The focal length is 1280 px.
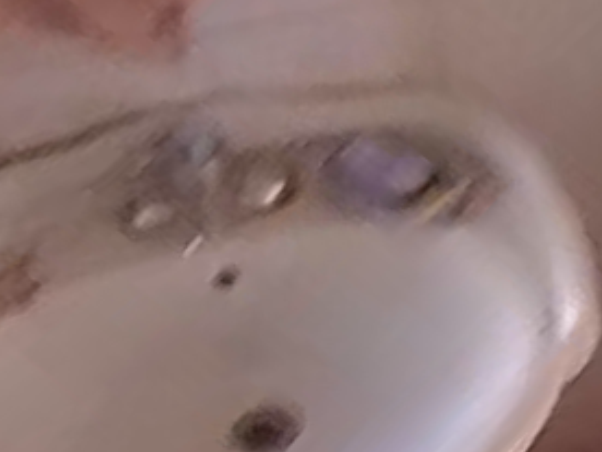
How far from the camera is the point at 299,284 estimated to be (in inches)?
43.19

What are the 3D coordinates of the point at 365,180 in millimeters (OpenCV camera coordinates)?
(55, -39, 1089)

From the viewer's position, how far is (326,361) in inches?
43.99

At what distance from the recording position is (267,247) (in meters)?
1.093

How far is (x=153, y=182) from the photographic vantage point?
110.7cm

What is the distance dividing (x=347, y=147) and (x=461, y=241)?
0.126 m

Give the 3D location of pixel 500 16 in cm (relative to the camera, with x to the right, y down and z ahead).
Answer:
(18.6, -19.6, 119.0)

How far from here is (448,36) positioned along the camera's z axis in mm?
1189

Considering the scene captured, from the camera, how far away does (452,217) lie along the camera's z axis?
1070 millimetres

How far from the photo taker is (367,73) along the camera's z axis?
1.180 meters

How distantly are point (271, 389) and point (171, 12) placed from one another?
33.5cm

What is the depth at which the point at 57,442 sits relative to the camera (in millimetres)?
1127

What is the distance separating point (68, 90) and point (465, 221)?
0.341m

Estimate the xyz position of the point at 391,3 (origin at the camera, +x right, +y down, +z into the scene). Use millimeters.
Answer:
(80, -195, 1135)

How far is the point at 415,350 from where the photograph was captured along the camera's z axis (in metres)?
1.106

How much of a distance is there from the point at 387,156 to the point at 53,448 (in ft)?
1.241
